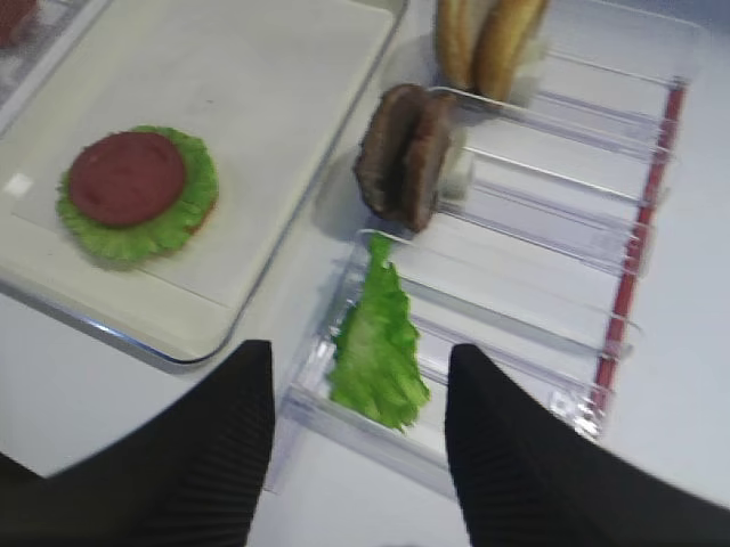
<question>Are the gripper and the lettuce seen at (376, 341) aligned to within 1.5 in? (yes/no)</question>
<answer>no</answer>
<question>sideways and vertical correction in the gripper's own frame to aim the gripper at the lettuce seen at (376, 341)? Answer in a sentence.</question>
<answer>Move the gripper 0.2 in to the right and 3.3 in down.</answer>
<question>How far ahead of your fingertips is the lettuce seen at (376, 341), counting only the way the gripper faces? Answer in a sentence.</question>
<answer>I'd say 6.2 in.</answer>
